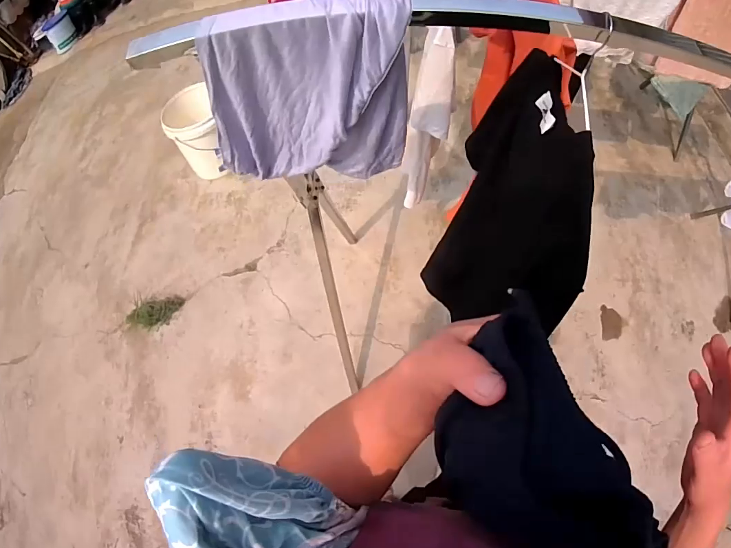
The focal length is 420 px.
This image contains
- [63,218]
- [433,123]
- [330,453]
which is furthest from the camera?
[63,218]

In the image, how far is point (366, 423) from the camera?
1.015 ft

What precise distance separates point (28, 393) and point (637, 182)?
306.2 cm

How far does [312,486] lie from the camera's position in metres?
0.249

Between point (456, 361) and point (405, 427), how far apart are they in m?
0.108

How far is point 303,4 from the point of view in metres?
0.326

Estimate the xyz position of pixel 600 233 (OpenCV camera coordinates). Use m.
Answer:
(0.986, -0.190, 1.579)

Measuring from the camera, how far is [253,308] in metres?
1.525

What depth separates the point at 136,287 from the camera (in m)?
1.578

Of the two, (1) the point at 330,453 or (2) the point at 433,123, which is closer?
(1) the point at 330,453

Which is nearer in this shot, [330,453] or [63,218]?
[330,453]

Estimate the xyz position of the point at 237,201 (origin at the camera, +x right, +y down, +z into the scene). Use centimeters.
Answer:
(-55.5, -31.7, 174.9)

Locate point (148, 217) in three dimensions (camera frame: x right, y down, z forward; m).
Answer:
(-1.006, -0.276, 1.753)

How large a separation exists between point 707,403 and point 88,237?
2.249 meters

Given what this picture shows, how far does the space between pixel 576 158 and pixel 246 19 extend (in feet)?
1.188

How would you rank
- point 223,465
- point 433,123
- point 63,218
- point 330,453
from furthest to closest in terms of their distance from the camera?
point 63,218 > point 433,123 > point 330,453 > point 223,465

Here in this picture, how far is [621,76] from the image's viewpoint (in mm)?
1946

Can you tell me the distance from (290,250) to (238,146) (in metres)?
1.134

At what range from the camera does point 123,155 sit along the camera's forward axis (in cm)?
195.0

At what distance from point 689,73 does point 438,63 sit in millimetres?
773

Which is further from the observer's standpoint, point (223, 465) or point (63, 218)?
point (63, 218)

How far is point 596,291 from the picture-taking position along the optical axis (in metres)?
1.475

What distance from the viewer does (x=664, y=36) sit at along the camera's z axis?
79.91 inches
